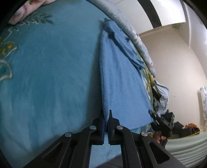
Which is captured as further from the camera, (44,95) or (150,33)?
(150,33)

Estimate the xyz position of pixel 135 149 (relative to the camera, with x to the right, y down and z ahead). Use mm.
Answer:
(23, 46, 46)

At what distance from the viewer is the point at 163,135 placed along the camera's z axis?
0.772ft

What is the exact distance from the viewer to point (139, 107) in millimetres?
239

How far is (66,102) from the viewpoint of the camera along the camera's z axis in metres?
0.092

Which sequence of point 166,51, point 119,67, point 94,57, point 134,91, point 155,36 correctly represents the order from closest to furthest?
point 94,57 < point 119,67 < point 134,91 < point 166,51 < point 155,36

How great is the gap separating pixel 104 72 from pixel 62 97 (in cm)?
9.2

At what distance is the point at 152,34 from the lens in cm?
226.6

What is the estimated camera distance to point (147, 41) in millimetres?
2407

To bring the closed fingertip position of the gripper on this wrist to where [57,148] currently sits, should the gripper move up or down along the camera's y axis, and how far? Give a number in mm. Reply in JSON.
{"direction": "down", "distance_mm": 17}

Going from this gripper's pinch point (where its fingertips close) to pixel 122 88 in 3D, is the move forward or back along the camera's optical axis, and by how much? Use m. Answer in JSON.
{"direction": "forward", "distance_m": 0.068}

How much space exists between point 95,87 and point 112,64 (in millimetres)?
90

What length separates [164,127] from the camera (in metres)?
0.236

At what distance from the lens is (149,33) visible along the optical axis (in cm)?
233.3

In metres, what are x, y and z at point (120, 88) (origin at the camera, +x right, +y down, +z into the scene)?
(0.037, -0.006, 0.190)

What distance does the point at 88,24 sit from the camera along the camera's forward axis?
0.172 metres

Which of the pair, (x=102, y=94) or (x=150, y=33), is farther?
(x=150, y=33)

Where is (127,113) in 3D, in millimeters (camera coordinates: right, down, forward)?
(57, 57, 184)

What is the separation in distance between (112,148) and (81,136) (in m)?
0.109

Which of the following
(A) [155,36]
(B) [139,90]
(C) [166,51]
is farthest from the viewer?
(A) [155,36]

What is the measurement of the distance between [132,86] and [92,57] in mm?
163

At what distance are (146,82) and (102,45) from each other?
498 mm

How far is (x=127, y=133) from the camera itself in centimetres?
6.7

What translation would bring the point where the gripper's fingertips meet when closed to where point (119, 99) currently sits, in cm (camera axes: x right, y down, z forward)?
(3.2, -1.5, 4.4)

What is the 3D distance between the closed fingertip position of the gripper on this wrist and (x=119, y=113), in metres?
0.045

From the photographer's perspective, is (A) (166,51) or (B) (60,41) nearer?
(B) (60,41)

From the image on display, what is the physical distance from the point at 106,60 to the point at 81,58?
0.223 ft
